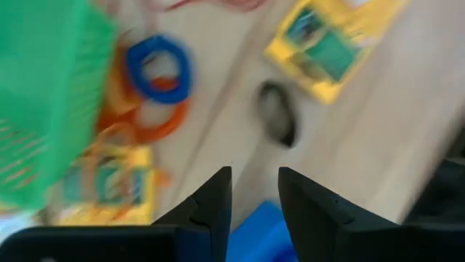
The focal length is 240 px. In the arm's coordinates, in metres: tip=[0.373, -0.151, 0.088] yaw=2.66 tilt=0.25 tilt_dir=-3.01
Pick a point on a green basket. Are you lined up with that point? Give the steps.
Green basket: pixel (57, 33)
Spot straight below the gripper: (224, 134)
Gap right in the picture ~ -0.114 m
Gap up in the picture ~ 0.075 m
Picture right, in the arm's axes = (cos(yaw), sin(yaw)) = (cos(2.66), sin(2.66)) = (-0.886, 0.463)
Picture up, in the arm's axes = (-sin(yaw), cos(yaw)) = (-0.463, -0.886)
Move = gap right * picture right + gap up * picture up = -0.114 * (-0.886, 0.463) + 0.075 * (-0.463, -0.886) = (0.066, -0.119) m
New position = tip + move = (0.373, -0.151) + (0.066, -0.119) = (0.439, -0.270) m
Distance to move = sqrt(0.066**2 + (-0.119)**2) = 0.136 m
Lined up (within 0.02 m)? 0.136 >= 0.02, so no
